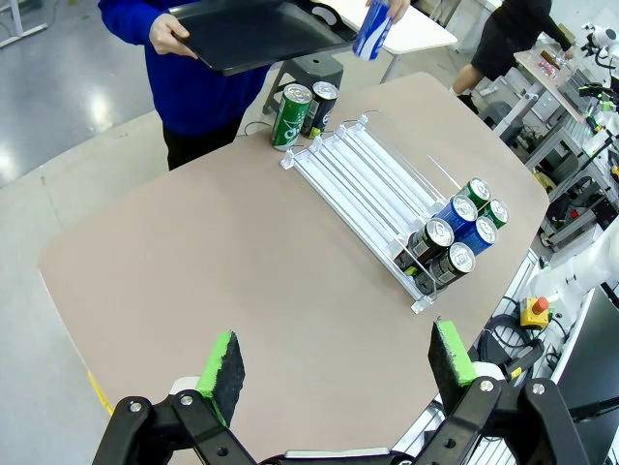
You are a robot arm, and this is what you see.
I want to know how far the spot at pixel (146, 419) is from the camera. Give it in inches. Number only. 3.4
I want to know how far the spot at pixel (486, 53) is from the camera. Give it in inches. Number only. 73.7
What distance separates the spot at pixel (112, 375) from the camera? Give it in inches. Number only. 16.2
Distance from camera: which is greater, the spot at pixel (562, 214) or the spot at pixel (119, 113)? spot at pixel (562, 214)
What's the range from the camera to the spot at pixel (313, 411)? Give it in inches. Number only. 18.5
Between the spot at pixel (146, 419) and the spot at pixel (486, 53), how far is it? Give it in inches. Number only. 98.1
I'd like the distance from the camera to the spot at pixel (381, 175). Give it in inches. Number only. 28.3
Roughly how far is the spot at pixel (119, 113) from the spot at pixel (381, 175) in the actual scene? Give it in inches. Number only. 64.0
